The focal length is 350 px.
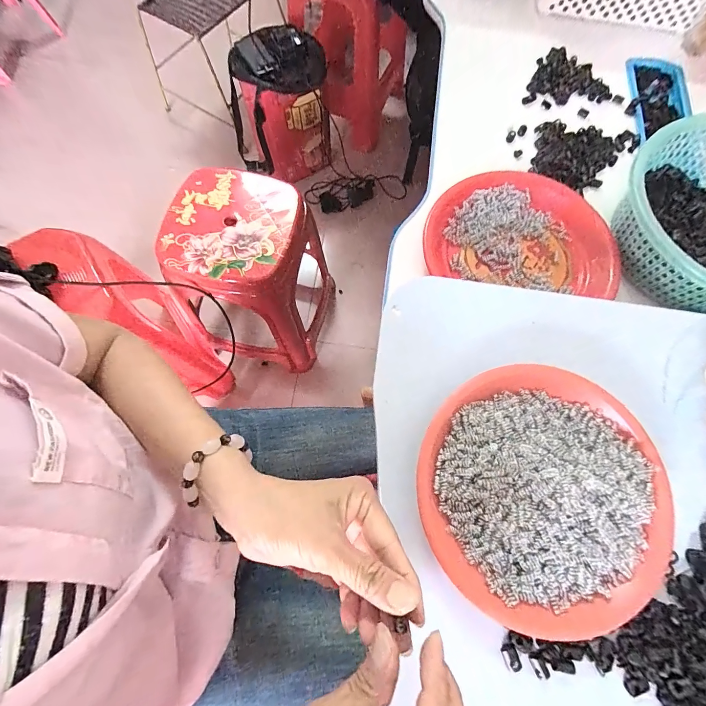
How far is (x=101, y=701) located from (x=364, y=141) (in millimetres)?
1349

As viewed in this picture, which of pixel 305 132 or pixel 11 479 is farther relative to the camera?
pixel 305 132

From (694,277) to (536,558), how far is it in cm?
32.6

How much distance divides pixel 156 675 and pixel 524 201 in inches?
23.62

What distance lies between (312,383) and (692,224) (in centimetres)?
86.0

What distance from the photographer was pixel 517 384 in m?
0.308

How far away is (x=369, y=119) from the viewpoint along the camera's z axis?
1152 millimetres

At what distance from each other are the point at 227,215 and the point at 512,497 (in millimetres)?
679

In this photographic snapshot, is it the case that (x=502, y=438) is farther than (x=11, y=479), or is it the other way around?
(x=502, y=438)

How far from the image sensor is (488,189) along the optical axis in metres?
0.454

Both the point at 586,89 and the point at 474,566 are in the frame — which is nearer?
the point at 474,566

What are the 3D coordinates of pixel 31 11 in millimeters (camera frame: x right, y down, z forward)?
(-1126, -1196, 1233)

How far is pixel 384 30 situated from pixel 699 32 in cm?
93.5

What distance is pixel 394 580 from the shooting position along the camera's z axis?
0.210 meters

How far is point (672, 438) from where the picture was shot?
1.025 feet

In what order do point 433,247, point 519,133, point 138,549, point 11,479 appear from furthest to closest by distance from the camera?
point 519,133, point 433,247, point 138,549, point 11,479

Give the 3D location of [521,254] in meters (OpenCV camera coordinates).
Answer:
(0.209, -0.122, 0.436)

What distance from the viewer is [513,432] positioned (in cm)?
29.0

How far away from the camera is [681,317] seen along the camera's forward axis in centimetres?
34.3

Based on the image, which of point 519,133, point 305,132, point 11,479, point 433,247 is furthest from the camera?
point 305,132

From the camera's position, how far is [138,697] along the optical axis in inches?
9.66

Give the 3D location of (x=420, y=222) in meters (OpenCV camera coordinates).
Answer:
(0.088, -0.171, 0.461)

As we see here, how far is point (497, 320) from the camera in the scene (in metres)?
0.340
